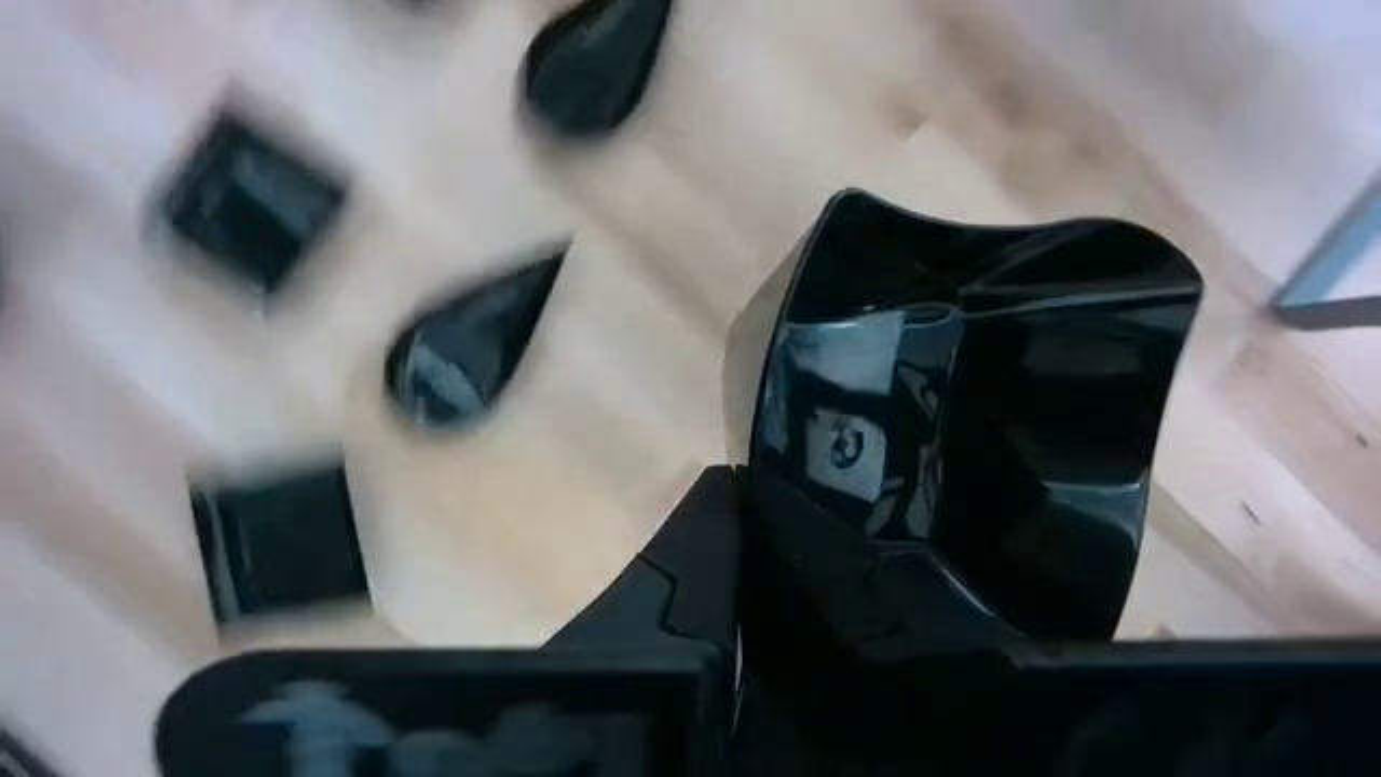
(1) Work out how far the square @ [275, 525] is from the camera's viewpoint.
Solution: 28.9 centimeters
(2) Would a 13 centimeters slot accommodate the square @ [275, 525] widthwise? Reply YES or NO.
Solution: YES
